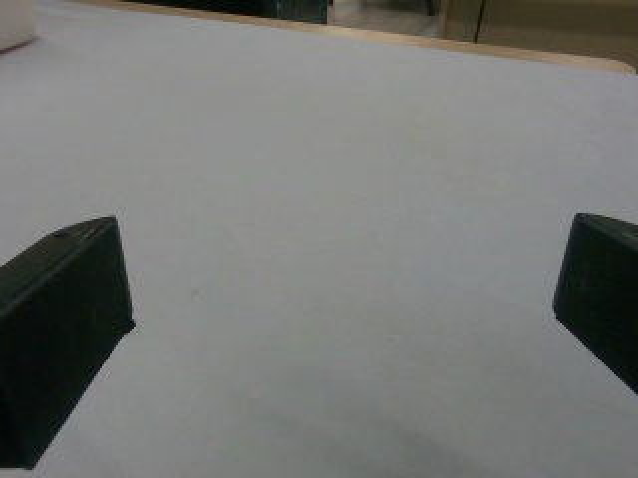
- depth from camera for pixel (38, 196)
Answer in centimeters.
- about 23.1 cm
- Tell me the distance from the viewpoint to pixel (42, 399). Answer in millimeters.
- about 60 mm
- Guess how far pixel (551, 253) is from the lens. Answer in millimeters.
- about 190 mm
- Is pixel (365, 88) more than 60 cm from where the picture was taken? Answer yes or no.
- no
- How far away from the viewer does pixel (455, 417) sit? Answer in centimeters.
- about 13.5 cm
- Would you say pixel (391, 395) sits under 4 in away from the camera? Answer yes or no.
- no
